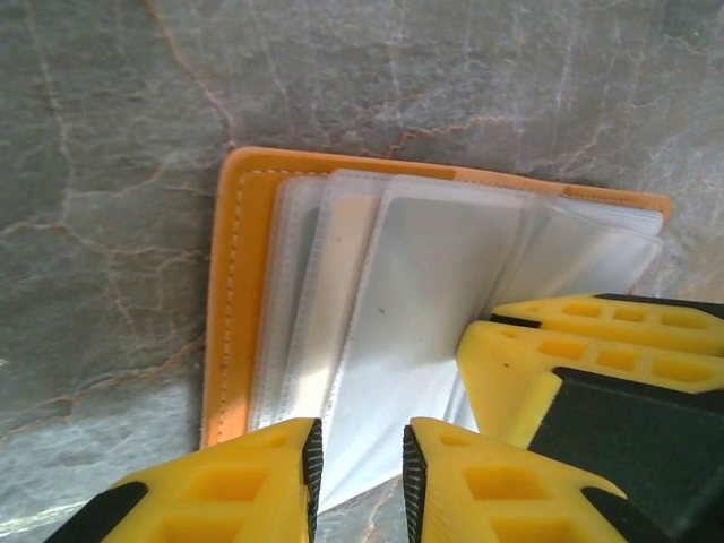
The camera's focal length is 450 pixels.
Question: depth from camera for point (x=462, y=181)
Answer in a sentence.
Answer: That's 11.0 centimeters.

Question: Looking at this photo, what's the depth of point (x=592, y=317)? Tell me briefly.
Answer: Roughly 12.7 centimeters.

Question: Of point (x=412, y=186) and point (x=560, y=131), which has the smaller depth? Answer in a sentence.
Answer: Point (x=412, y=186) sits closer.

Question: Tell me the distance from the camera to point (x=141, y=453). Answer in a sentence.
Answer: I'd estimate 10.0 centimeters.

